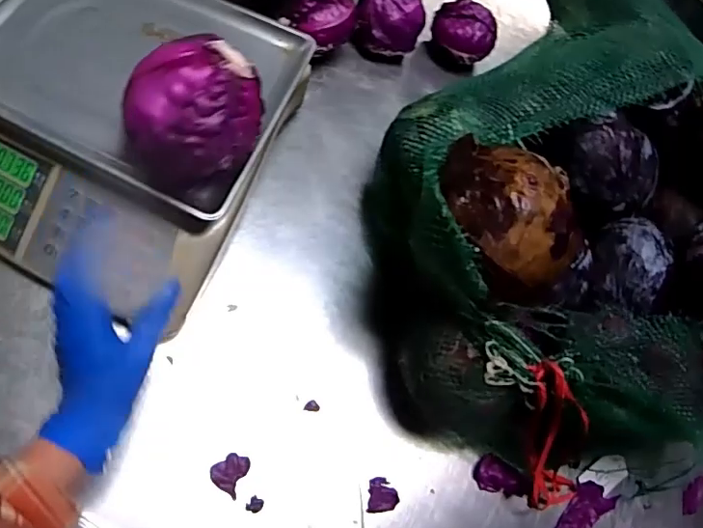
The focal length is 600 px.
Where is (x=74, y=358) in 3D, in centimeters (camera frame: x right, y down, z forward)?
(-19.2, 7.2, 38.7)

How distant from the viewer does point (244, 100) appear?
0.449 m

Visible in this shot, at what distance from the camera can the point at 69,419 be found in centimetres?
37.3

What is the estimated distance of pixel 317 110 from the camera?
27.62 inches

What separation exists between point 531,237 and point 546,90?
0.220 m

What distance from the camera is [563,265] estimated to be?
0.468m

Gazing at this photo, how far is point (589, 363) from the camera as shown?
0.517 m

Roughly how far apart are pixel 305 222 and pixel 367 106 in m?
0.189

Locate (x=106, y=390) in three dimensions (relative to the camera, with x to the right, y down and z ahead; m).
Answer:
(-0.165, 0.092, 0.385)

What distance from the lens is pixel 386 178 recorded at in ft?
1.984

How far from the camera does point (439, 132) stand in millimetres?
553

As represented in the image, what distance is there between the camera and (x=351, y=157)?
694 millimetres

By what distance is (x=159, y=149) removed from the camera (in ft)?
1.415

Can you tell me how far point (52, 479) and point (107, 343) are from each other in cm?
10.6

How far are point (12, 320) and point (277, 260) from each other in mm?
277

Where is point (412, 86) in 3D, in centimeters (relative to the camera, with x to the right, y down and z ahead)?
(8.9, -23.1, 77.2)
